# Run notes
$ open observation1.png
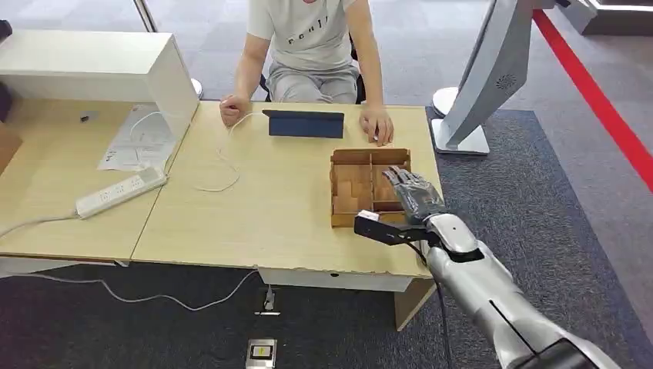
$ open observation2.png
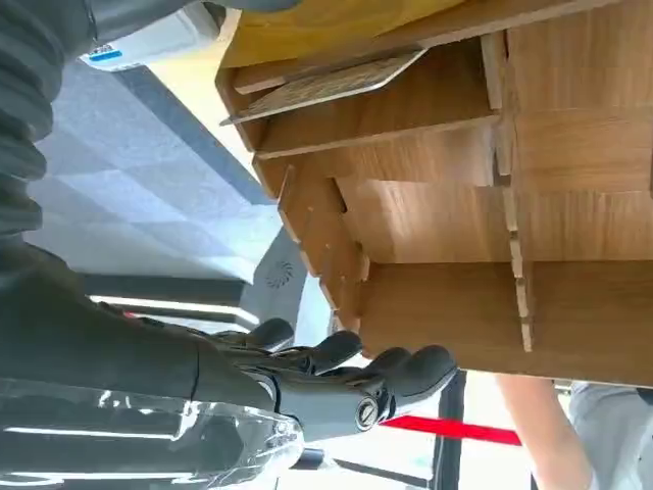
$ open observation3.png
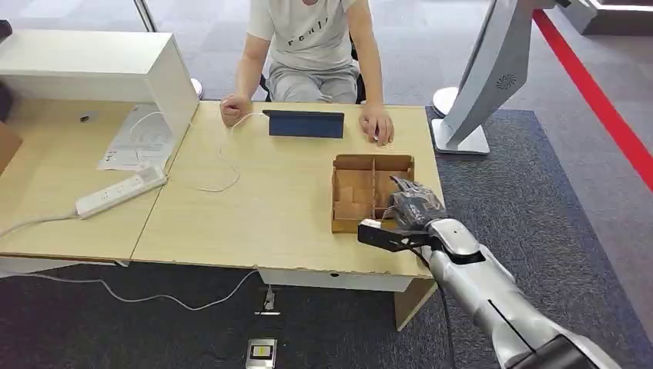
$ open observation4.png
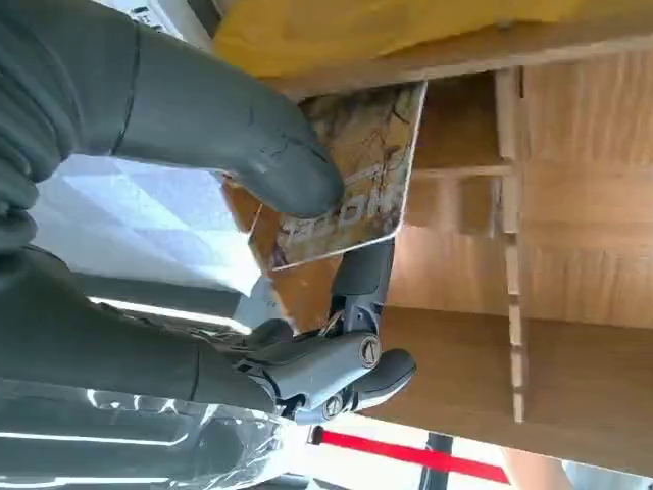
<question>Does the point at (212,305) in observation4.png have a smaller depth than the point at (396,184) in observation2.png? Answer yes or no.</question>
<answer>no</answer>
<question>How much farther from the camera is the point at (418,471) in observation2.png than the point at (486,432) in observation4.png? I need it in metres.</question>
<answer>3.116 m</answer>
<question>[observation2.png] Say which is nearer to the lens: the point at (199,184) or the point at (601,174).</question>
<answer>the point at (601,174)</answer>
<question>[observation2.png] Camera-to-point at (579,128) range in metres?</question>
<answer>~0.167 m</answer>
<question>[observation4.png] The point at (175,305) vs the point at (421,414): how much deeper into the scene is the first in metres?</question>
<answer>~3.155 m</answer>
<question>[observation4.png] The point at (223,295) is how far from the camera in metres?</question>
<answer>~3.400 m</answer>
